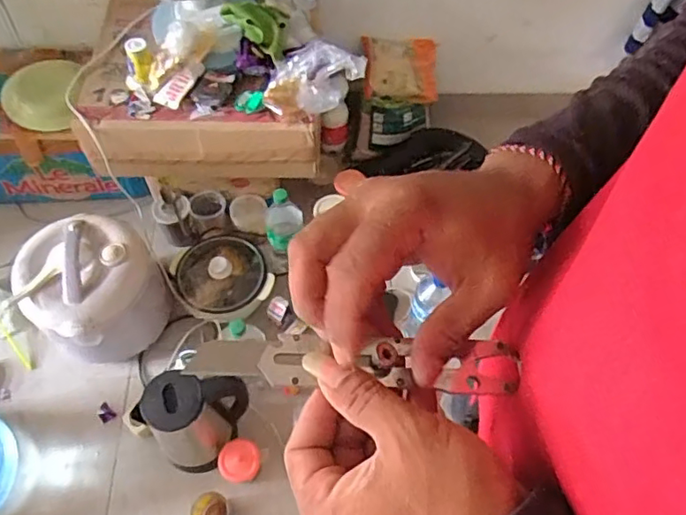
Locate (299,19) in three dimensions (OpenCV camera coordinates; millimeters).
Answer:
(-86, -469, 1156)

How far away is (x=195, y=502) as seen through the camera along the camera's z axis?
42.83 inches

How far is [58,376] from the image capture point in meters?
1.264

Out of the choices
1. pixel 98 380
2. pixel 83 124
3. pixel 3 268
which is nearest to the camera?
pixel 83 124

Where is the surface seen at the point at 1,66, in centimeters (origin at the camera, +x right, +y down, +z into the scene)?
(-75.6, -42.2, 130.5)

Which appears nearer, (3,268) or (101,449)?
(101,449)

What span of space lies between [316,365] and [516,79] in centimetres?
144.6

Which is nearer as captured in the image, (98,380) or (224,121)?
(224,121)

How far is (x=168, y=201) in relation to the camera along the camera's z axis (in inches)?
53.29

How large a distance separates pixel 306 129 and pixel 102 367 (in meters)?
0.681

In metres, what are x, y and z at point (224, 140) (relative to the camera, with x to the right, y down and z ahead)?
(-0.225, -0.222, 1.107)

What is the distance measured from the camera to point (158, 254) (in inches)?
56.17

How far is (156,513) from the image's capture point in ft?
3.633

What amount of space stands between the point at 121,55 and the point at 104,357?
2.059 ft

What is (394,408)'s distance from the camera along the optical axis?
0.242m

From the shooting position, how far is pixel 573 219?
11.63 inches

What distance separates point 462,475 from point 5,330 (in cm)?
132.3

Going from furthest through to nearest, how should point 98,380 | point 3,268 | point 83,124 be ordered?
point 3,268, point 98,380, point 83,124

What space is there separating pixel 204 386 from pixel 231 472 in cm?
19.5

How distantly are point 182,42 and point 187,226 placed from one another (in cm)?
43.4

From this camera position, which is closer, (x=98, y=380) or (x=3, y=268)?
(x=98, y=380)

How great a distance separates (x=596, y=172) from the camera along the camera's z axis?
0.300 metres

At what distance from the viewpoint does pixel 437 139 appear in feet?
5.130
